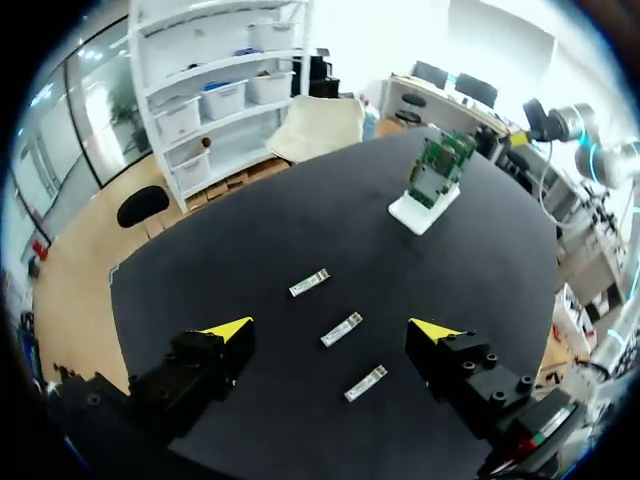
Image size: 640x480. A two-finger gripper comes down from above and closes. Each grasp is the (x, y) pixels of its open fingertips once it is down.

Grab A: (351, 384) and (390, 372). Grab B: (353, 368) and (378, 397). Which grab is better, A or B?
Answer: B

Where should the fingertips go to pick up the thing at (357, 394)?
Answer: [[356, 372], [375, 393]]

